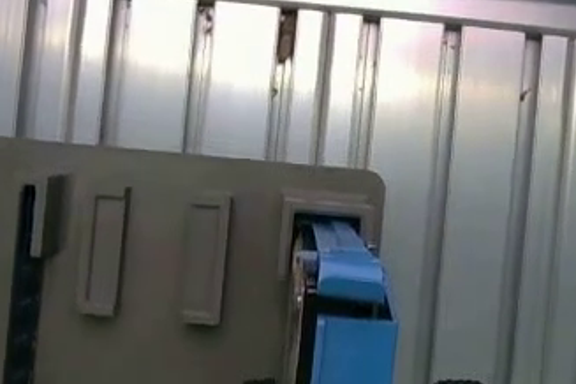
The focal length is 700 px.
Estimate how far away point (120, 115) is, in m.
0.333
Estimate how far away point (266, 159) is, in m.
0.335
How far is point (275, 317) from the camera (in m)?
0.324
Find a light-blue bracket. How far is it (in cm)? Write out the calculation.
Position in the image: (358, 328)
Opposite edges: (316, 323), (397, 323)
Apparent size = 397 - 316 = 81 px
True size ≈ 2.1 cm
Distance from the camera = focal length · true size / apparent size = 700 · 2.1 / 81 = 18.1 cm
